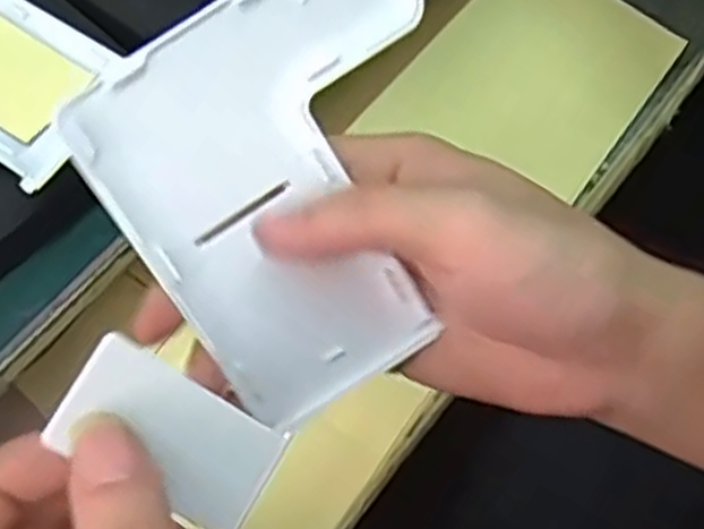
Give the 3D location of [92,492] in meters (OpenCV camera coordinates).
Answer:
(-0.058, 0.051, 0.196)

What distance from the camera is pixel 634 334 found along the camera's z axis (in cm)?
25.7

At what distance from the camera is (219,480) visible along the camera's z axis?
225 mm

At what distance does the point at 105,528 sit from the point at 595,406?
15.9 centimetres

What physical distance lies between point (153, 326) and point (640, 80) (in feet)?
1.224

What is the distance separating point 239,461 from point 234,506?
0.012 meters

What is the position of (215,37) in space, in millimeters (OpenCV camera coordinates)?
(-40, -66, 255)

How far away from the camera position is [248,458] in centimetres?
23.0

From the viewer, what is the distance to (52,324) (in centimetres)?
35.4

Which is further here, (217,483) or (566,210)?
(566,210)

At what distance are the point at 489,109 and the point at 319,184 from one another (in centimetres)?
31.2

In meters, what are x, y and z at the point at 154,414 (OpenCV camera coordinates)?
(-0.048, 0.037, 0.215)

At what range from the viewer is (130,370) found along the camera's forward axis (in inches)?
8.31

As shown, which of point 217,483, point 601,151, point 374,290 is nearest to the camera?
point 217,483

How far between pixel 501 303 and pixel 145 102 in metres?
0.118

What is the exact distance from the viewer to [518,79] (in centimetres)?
54.1

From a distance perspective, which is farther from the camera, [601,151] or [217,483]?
[601,151]

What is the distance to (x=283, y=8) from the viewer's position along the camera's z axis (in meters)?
0.259

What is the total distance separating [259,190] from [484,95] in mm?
317

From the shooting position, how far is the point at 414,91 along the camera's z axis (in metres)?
0.566

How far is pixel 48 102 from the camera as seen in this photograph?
0.349m

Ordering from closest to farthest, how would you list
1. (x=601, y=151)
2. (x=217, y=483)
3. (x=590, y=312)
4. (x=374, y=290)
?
(x=217, y=483) → (x=590, y=312) → (x=374, y=290) → (x=601, y=151)

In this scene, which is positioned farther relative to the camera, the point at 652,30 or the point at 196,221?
the point at 652,30
